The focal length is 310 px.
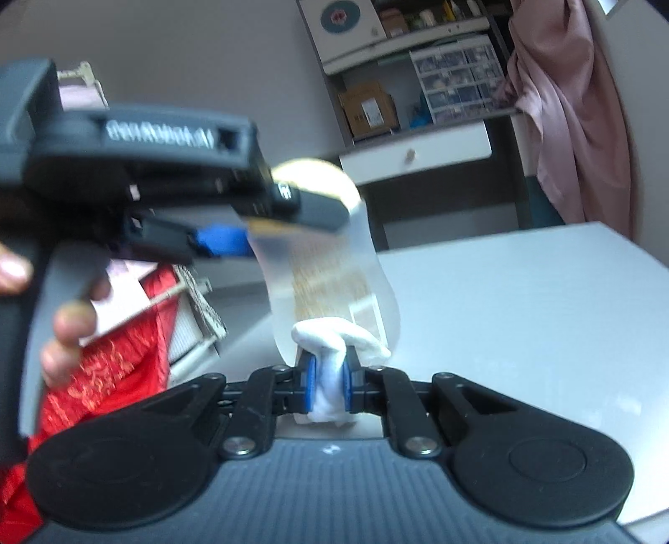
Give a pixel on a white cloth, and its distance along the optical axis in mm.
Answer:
(335, 335), 123 mm

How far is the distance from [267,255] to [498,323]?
15.8cm

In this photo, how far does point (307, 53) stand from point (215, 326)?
1.62 meters

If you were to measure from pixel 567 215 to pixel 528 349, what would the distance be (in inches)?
38.14

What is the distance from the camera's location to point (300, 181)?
0.516 feet

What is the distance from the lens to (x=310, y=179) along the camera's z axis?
0.520 feet

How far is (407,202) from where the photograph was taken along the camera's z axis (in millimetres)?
1604

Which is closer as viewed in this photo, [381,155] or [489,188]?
[381,155]

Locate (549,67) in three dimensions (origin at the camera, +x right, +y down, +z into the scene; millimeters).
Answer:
(738, -709, 655)

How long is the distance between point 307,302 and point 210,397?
0.10 m

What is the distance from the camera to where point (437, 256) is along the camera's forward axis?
0.36 m

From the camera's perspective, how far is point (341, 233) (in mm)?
158

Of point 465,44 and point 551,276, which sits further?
point 465,44

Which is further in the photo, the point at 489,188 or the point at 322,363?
the point at 489,188

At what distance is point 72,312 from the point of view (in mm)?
93

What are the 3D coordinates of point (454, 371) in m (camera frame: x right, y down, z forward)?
(0.071, 0.053, 0.162)

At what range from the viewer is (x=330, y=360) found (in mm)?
118

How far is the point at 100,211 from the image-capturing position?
4.02 inches
